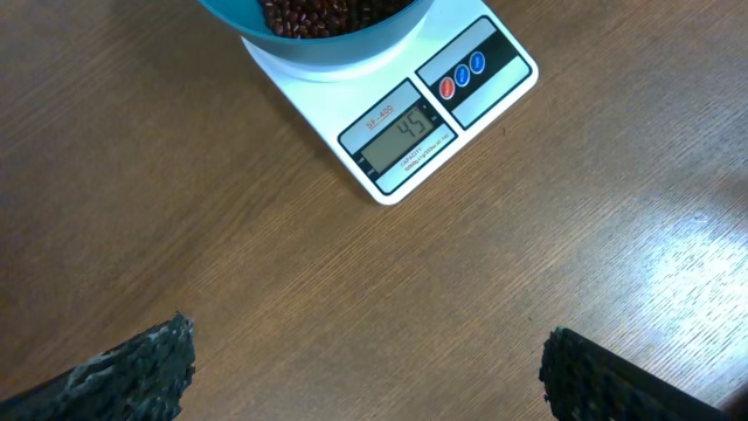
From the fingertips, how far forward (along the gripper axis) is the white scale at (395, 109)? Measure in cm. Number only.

20.3

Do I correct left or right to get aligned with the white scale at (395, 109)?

right

